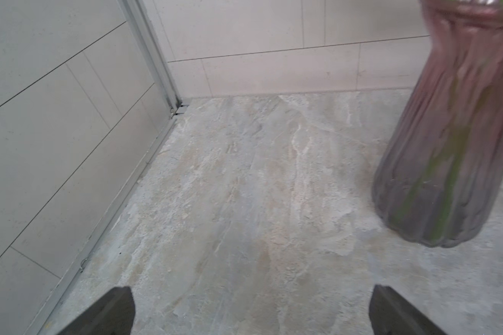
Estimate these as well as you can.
The Euclidean distance from the gripper fingertips to the purple vase is 201 mm.
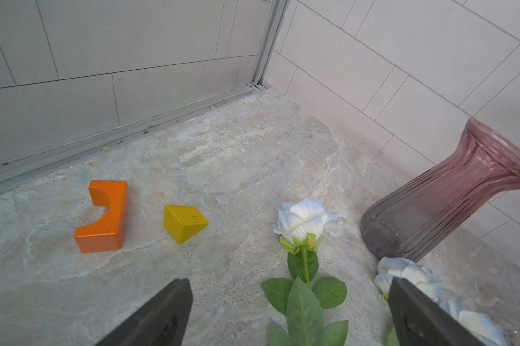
The Euclidean distance from the gripper fingertips to the ribbed purple vase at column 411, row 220 is 269 mm.
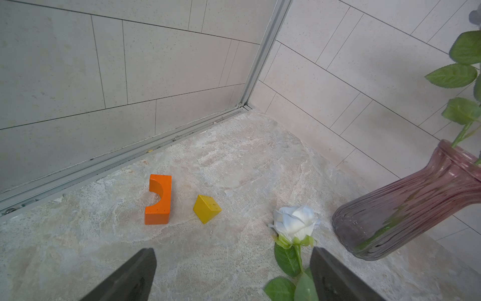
The Euclidean distance from the gripper fingertips to the orange block is 157 mm.
